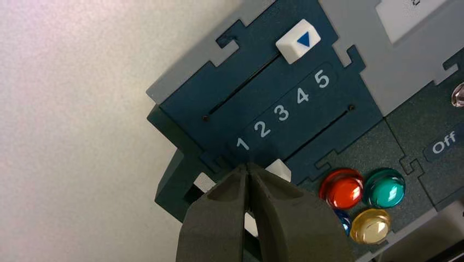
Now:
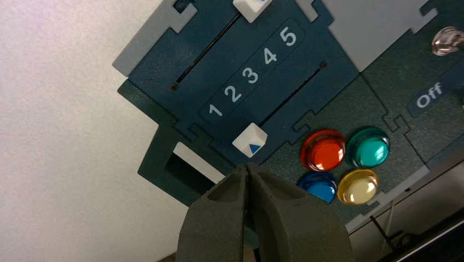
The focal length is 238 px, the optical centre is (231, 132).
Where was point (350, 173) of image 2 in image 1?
[364, 212]
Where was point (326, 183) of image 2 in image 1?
[341, 220]
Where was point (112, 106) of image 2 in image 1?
[124, 123]
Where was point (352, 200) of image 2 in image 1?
[363, 239]
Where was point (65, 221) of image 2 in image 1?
[56, 239]
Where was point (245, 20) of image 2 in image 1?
[285, 60]
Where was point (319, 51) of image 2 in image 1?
[349, 94]
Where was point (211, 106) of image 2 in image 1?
[239, 139]
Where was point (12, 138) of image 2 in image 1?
[12, 149]
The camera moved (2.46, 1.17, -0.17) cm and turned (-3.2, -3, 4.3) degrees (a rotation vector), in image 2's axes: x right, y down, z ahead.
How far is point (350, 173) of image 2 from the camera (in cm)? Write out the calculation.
Match in image 1: (364, 212)
Lens distortion: small
With the camera's turn undone = (364, 212) rotated by (3.2, 3, -4.3) degrees = (384, 189)
Parallax in x = 384 - 350 = 34 px
Pixels from centre = 384 - 231 = 153 px
Depth = (focal length * move right - pixels from centre * move ahead) / parallax = (238 * 2.46 - 153 * (-0.17)) / 34 = (585.48 - (-26.01)) / 34 = 611.49 / 34 = 18.0 cm
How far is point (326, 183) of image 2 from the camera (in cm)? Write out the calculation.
Match in image 1: (341, 220)
Lens distortion: small
With the camera's turn undone = (341, 220) rotated by (3.2, 3, -4.3) degrees = (360, 198)
Parallax in x = 360 - 326 = 34 px
Pixels from centre = 360 - 231 = 129 px
Depth = (focal length * move right - pixels from centre * move ahead) / parallax = (238 * 2.46 - 129 * (-0.17)) / 34 = (585.48 - (-21.93)) / 34 = 607.41 / 34 = 17.9 cm
